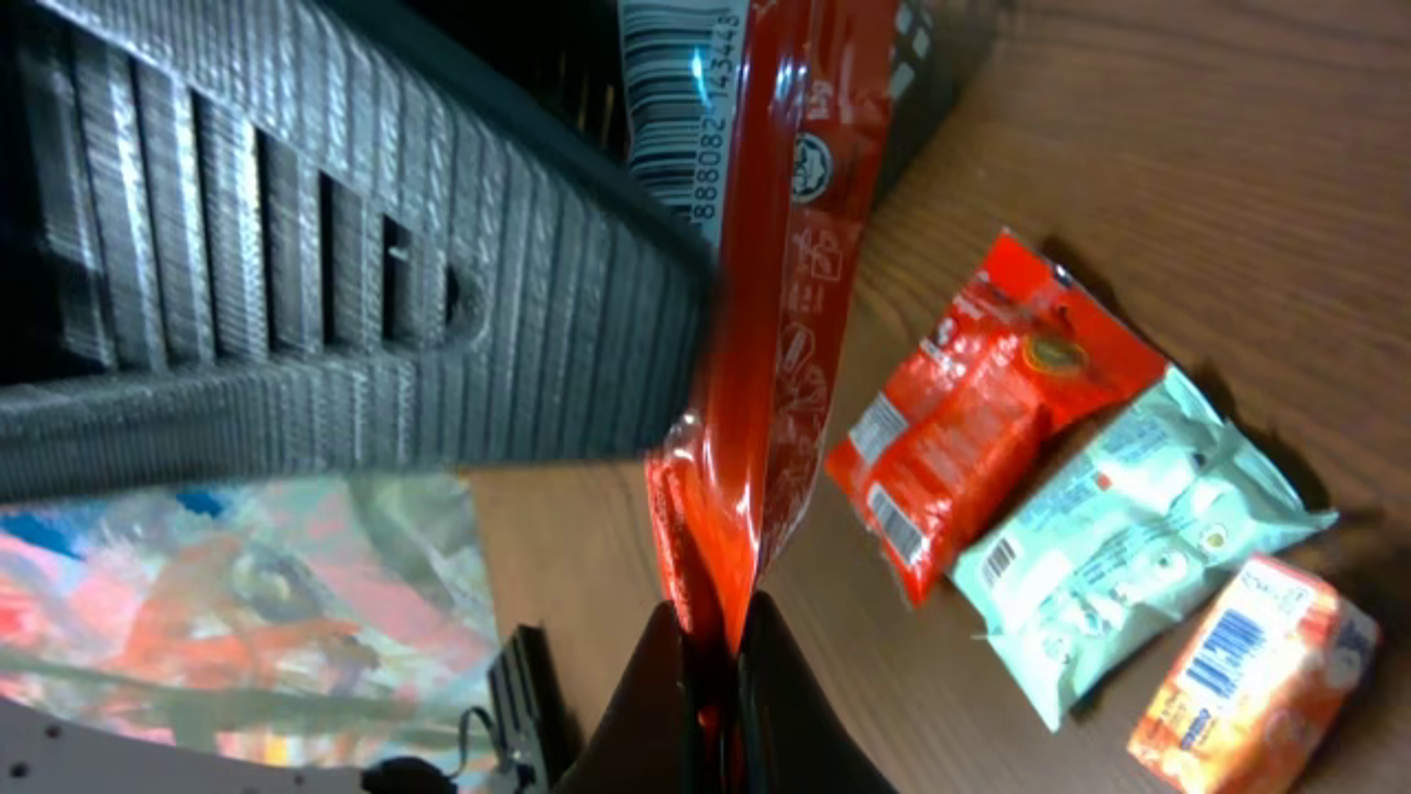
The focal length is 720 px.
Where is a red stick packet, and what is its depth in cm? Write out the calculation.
Pixel: (1030, 360)
Opposite edges: (864, 521), (1088, 296)
Size in pixels = sqrt((1088 - 864)**2 + (521 - 296)**2) = 317 px
Real size ~ 15.2 cm
Distance = focal length * real size / size in pixels = 720 * 15.2 / 317 = 34.5 cm
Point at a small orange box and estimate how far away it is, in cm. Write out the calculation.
Pixel: (1271, 664)
Opposite edges: (1191, 647), (1323, 732)
Size in pixels = sqrt((1323 - 1191)**2 + (732 - 647)**2) = 157 px
Real size ~ 4.5 cm
Distance = focal length * real size / size in pixels = 720 * 4.5 / 157 = 20.6 cm
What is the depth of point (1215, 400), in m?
0.288
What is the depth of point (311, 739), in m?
1.030
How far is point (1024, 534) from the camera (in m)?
0.302
